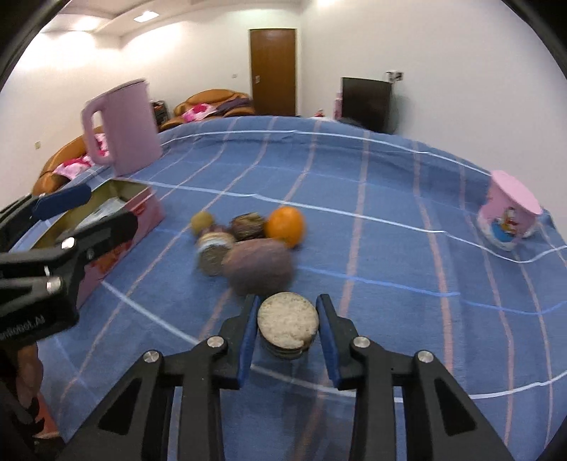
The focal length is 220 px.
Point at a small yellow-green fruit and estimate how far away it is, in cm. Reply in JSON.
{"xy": [202, 221], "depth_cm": 20.4}
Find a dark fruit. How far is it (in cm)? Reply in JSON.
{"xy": [248, 225], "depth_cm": 19.6}
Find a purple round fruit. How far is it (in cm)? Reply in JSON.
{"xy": [259, 268], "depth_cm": 13.6}
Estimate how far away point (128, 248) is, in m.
0.20
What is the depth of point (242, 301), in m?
0.16
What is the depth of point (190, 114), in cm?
273.0
